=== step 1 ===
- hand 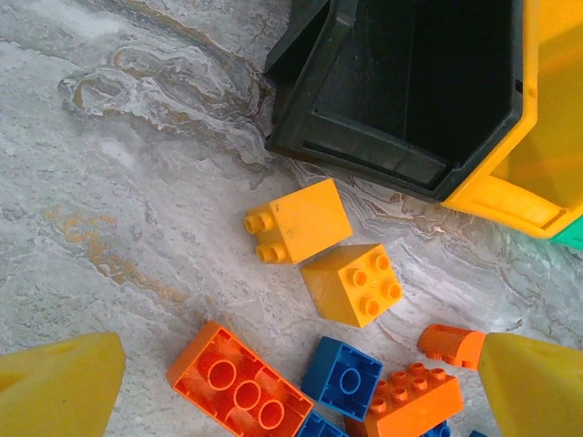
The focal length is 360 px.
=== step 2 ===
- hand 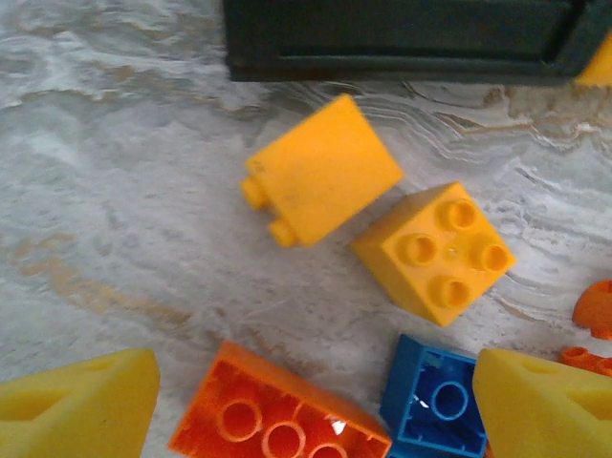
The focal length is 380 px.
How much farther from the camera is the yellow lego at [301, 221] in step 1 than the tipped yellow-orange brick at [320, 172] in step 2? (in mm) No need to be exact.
60 mm
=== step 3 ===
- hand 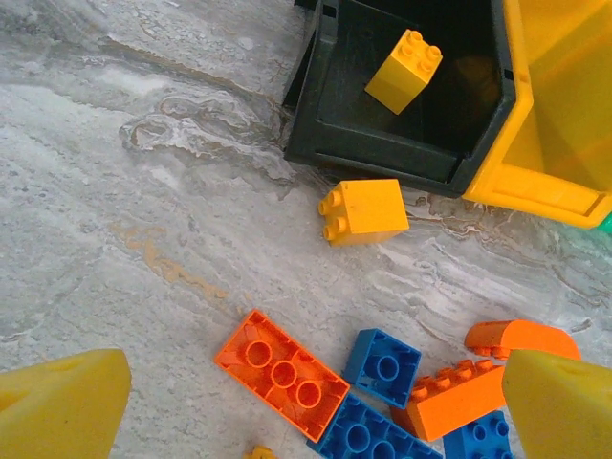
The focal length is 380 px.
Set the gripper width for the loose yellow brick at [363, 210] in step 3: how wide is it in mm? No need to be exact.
Approximately 51 mm
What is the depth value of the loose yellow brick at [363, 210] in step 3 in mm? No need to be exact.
Approximately 214 mm
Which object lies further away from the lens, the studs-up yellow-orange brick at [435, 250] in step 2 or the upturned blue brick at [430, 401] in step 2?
The upturned blue brick
